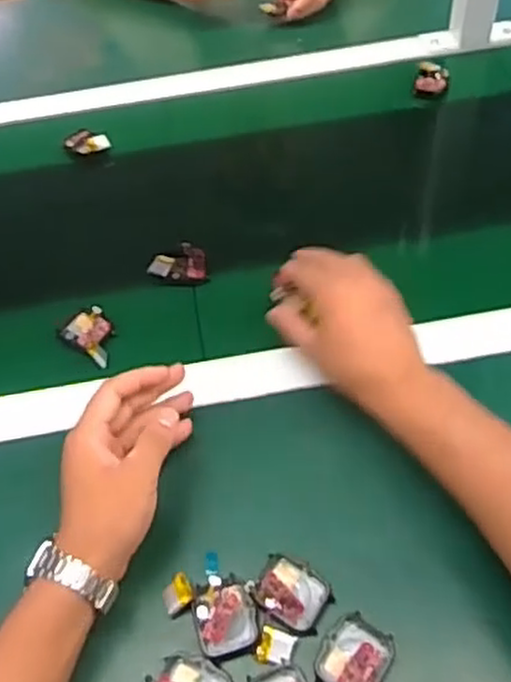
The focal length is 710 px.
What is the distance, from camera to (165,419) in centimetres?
49.1

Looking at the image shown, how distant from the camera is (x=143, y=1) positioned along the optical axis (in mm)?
1010

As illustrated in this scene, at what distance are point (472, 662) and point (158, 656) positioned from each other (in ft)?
0.612

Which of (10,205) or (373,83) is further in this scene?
(10,205)

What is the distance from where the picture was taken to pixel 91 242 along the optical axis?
1536 mm

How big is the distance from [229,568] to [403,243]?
2.818 ft

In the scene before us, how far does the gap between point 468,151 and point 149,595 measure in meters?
0.734

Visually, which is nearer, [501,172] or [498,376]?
[498,376]

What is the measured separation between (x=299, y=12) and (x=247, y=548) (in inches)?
26.62

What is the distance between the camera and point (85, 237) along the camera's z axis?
153.4cm

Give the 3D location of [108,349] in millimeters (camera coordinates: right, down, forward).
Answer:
(-125, 6, 604)

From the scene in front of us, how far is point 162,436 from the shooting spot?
18.85 inches

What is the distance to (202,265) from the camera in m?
0.642

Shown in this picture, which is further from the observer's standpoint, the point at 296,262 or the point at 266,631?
the point at 296,262

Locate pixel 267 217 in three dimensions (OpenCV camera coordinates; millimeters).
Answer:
(23, -233, 1319)

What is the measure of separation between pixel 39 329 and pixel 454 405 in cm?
35.4

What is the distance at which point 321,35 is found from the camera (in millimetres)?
906

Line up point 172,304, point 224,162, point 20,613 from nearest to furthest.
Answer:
point 20,613 < point 172,304 < point 224,162

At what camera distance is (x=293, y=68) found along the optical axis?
2.738 feet

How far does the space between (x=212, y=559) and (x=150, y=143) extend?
0.514 metres

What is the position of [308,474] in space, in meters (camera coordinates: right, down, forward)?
(0.037, 0.093, 0.523)

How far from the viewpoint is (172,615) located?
18.74 inches

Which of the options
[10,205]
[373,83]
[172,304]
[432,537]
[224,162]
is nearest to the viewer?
[432,537]
